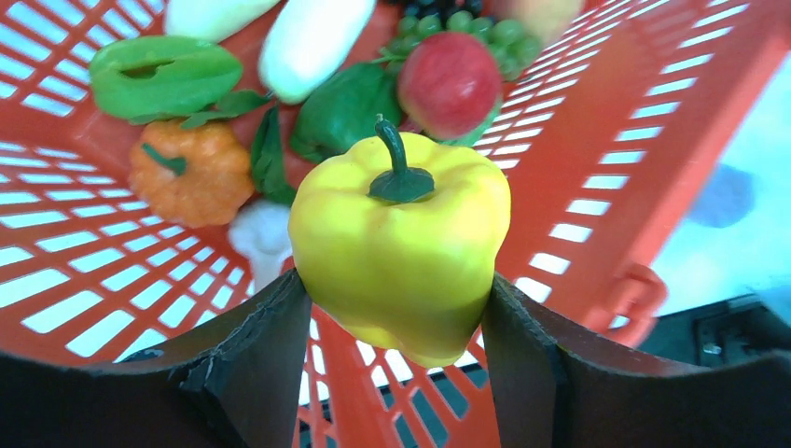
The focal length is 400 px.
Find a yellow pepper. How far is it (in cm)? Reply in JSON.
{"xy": [402, 248], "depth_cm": 10.7}
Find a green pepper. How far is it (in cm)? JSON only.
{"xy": [345, 107], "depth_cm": 30.0}
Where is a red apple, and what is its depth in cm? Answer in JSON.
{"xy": [449, 85], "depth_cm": 28.3}
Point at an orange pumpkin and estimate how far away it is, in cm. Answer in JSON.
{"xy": [191, 173], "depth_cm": 27.1}
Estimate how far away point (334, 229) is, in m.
0.114
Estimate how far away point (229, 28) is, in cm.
28.8
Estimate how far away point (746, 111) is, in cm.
18.6
